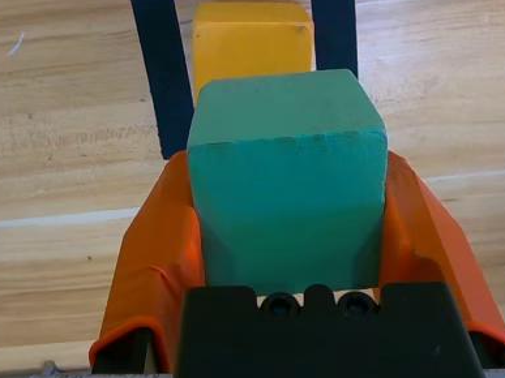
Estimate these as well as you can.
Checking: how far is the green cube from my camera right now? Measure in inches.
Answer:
The green cube has a depth from the camera of 4.3 inches.
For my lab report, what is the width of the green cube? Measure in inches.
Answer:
The real-world width of the green cube is close to 1.7 inches.
